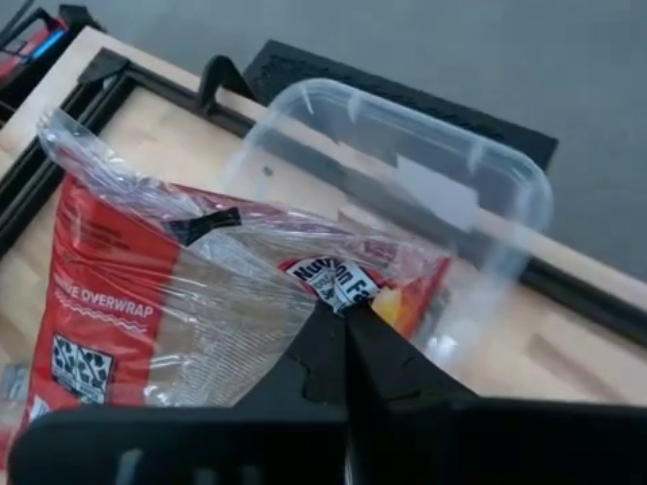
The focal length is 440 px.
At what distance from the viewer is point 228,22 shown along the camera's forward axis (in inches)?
71.61

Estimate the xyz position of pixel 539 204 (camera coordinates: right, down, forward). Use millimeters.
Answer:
(117, -21, 246)

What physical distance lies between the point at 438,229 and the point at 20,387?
466 millimetres

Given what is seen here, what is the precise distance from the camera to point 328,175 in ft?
1.441

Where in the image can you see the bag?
(152, 310)

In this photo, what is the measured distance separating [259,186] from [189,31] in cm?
172.7

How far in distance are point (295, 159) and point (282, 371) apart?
41.2cm

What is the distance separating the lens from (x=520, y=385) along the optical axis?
349 millimetres

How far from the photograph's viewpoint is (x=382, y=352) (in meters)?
0.077

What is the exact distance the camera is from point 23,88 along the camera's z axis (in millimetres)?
1389

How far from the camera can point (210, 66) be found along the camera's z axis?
49.3 centimetres

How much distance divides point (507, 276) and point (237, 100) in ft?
1.260

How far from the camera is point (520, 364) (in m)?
0.354

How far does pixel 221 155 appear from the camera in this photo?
1.652ft

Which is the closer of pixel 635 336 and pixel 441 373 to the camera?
pixel 441 373

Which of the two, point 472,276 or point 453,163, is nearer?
point 453,163

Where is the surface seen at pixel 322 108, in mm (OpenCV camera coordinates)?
(-1, -98, 319)

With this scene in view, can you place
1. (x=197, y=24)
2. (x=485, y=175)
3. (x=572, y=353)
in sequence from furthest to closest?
(x=197, y=24) > (x=572, y=353) > (x=485, y=175)
